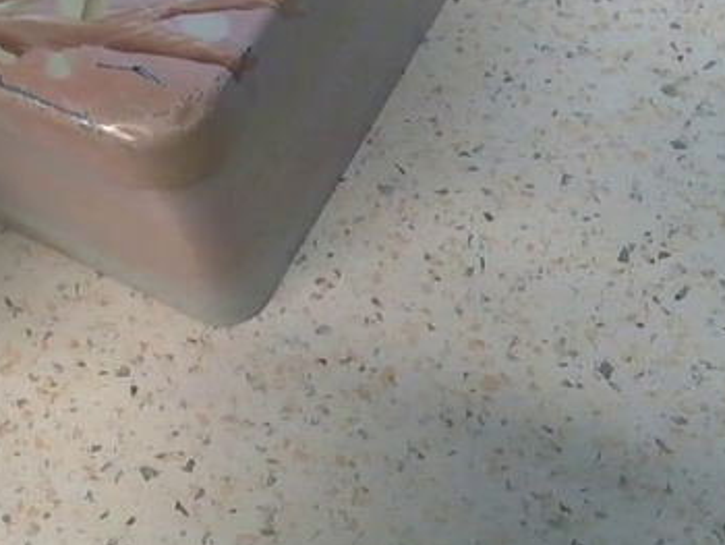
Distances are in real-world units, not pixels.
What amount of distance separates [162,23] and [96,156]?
0.082ft

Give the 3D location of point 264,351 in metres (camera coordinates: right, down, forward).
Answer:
(-0.025, 0.020, 0.199)

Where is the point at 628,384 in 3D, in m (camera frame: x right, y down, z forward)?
(0.062, 0.026, 0.195)

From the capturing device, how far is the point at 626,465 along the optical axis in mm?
186

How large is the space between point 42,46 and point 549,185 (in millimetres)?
134

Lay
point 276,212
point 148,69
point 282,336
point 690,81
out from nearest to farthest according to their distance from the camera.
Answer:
1. point 148,69
2. point 276,212
3. point 282,336
4. point 690,81

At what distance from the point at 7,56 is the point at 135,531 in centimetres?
10.7

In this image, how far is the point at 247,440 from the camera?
190 mm

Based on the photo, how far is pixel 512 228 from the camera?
21.3cm

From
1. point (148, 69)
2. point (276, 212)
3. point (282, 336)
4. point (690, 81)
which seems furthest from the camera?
point (690, 81)

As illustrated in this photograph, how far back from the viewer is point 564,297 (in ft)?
0.671

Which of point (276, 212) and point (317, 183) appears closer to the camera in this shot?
point (276, 212)

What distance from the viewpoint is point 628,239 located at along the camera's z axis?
0.211 meters

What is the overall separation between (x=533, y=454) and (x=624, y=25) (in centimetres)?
12.9

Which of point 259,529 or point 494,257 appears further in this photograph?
point 494,257

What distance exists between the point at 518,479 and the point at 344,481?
1.55 inches

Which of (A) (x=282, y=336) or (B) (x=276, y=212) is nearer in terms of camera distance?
(B) (x=276, y=212)

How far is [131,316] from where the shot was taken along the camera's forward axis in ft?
0.670

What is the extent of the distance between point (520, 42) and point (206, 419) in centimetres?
13.9

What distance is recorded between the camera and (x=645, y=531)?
7.08 inches

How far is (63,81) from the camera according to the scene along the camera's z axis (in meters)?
0.131

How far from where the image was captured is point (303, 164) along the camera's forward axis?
18.5cm

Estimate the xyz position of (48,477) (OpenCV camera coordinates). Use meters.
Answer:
(-0.075, 0.049, 0.186)
